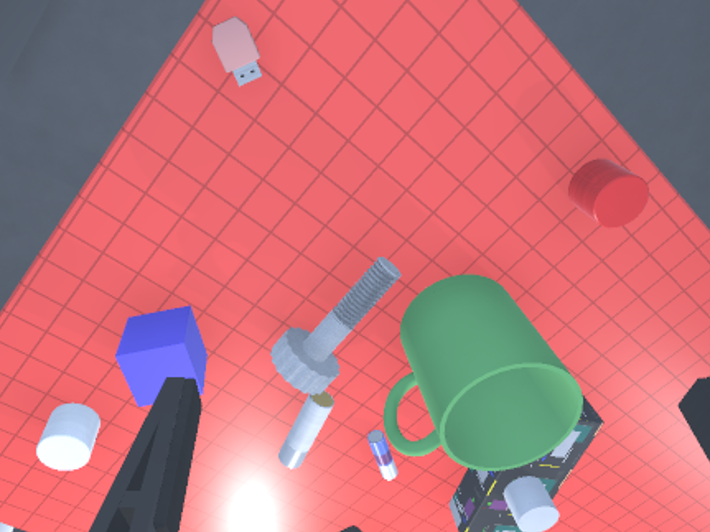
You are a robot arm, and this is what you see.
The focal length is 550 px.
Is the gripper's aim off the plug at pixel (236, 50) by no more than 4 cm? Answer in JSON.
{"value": false}
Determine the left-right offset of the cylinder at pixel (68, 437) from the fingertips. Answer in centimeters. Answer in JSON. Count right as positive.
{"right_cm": -20.2}
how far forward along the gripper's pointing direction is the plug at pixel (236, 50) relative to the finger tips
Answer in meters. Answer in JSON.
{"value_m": 0.238}
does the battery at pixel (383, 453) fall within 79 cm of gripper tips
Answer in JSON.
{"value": true}
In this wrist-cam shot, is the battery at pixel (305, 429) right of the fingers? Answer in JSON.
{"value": false}
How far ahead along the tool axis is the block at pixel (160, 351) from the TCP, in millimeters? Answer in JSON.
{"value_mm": 162}
